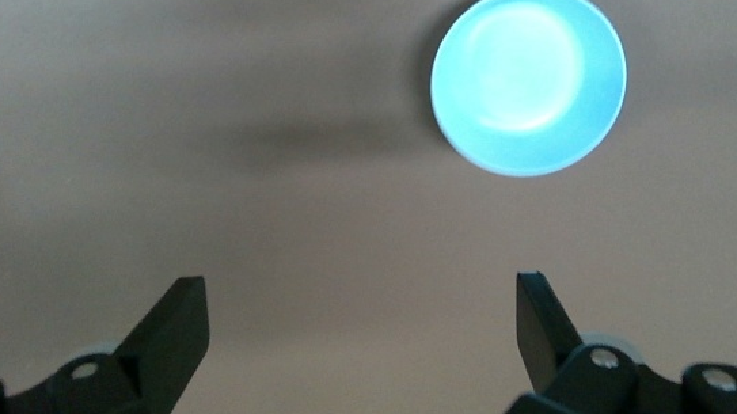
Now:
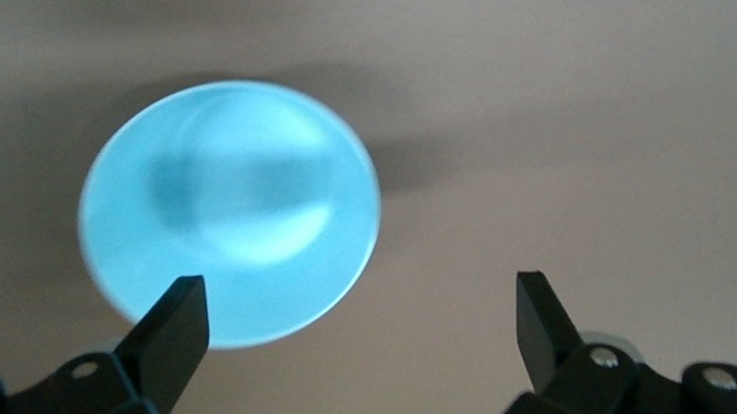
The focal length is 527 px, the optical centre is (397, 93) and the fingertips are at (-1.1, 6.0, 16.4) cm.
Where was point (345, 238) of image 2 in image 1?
[590, 113]
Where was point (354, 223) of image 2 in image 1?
[598, 101]
